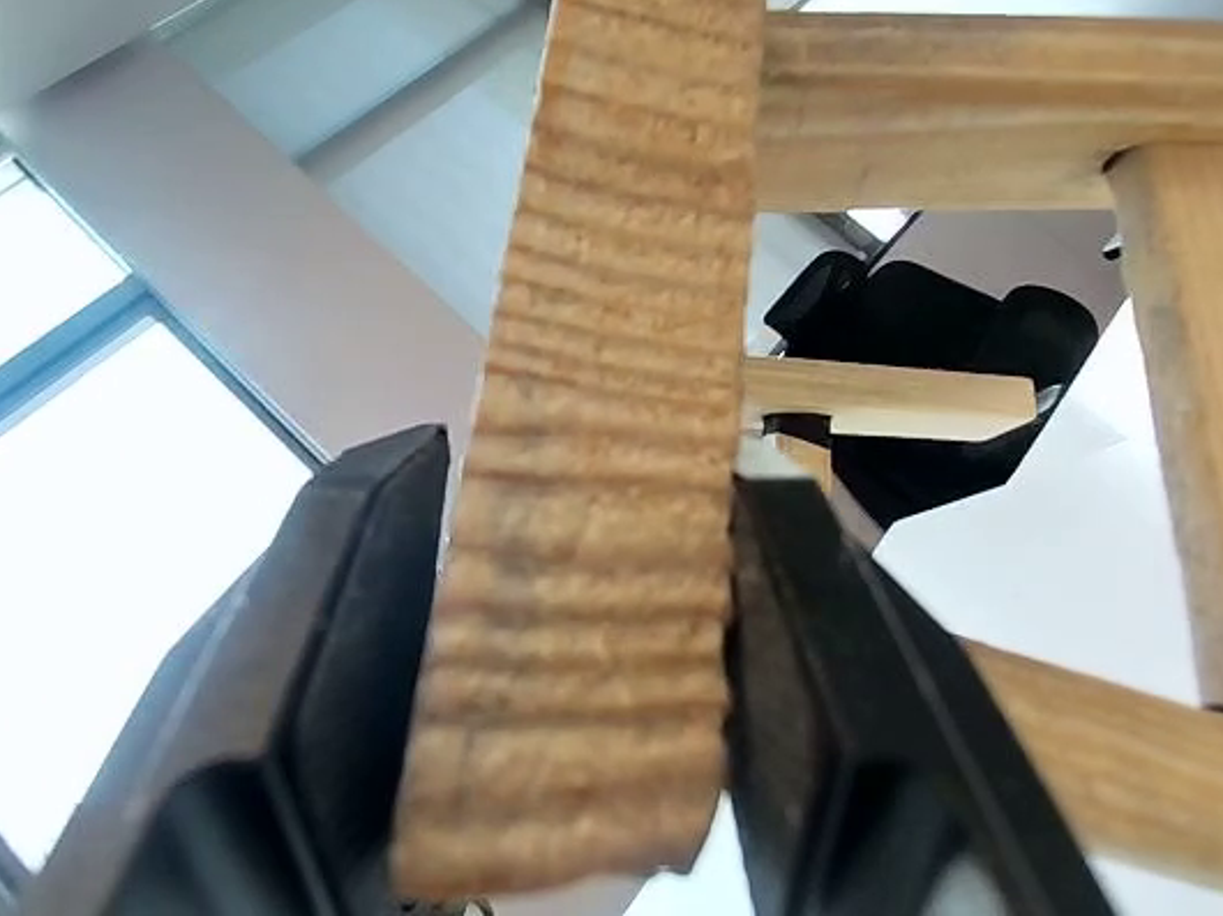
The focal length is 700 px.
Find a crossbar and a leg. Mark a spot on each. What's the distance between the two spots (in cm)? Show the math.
Crossbar: at (1221, 409), depth: about 10.9 cm
Leg: at (1014, 107), depth: about 11.8 cm
Difference across the image: about 5.8 cm
Depth difference = 11.8 - 10.9 = 0.9 cm
Straight-line distance = sqrt(difference across the image^2 + depth difference^2) = sqrt(5.8^2 + 0.9^2) = 5.9 cm
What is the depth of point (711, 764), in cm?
6.6
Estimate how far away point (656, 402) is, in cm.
7.8
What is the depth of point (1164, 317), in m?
0.116
